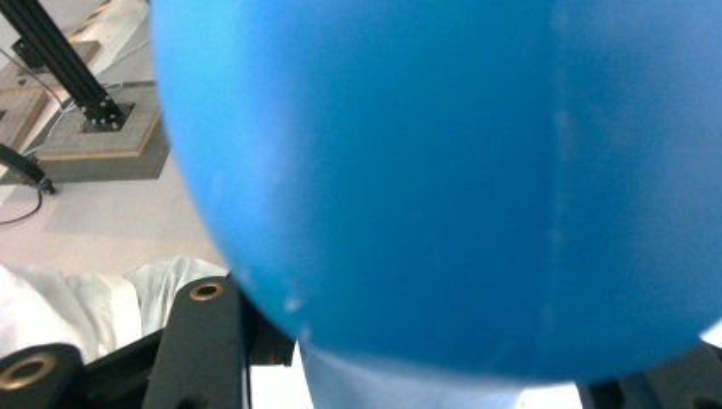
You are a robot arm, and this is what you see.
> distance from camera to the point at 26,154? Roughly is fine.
around 54 inches
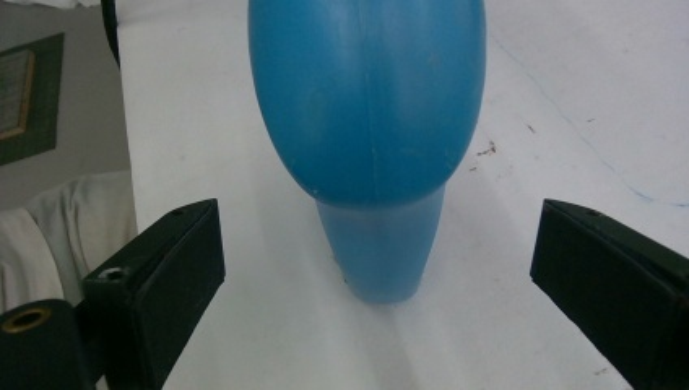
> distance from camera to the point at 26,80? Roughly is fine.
around 50 inches
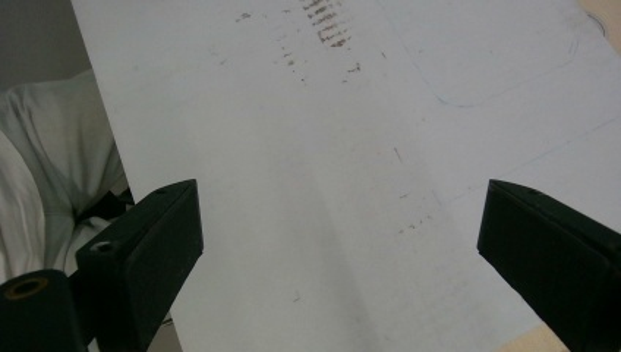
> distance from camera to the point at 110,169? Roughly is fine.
around 19 inches
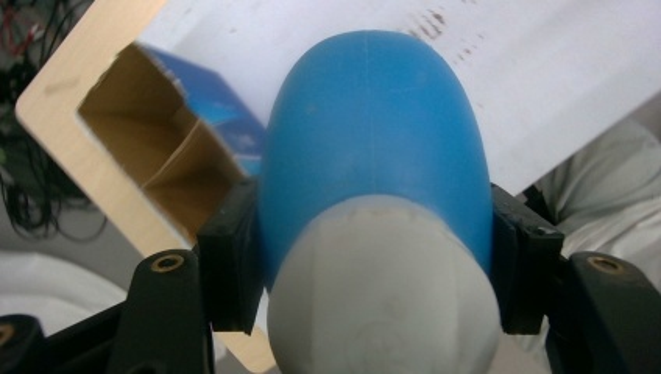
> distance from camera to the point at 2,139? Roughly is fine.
around 50 inches
